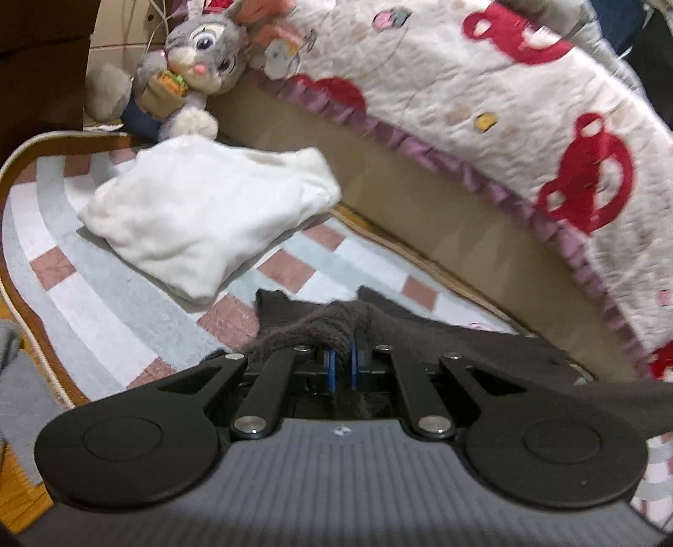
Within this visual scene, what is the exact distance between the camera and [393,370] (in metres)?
0.09

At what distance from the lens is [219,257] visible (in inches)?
14.17

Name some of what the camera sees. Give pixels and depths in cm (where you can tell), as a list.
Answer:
- dark garment [421,337]
- plush rabbit [189,72]: 50.3 cm
- white garment [210,219]: 37.4 cm
- checked rug [105,303]: 29.6 cm

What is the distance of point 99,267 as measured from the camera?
323 millimetres

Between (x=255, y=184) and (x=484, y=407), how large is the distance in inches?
18.15

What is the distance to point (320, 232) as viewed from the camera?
22.60 inches

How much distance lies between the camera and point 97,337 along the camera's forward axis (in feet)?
0.86

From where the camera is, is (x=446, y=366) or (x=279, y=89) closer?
(x=446, y=366)

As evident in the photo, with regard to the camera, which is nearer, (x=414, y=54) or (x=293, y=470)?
(x=293, y=470)

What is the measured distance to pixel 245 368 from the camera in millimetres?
94

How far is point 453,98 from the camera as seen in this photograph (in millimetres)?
489

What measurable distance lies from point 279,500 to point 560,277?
0.68m

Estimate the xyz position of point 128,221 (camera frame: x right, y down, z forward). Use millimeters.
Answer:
(-277, -55, 345)

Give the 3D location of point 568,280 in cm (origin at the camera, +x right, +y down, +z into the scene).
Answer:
(47.7, 3.3, 53.3)

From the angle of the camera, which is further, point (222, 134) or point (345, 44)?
point (222, 134)

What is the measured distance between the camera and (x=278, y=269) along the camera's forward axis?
1.512ft

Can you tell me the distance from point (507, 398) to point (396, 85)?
596 millimetres

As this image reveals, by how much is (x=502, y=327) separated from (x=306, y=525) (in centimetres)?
64.3
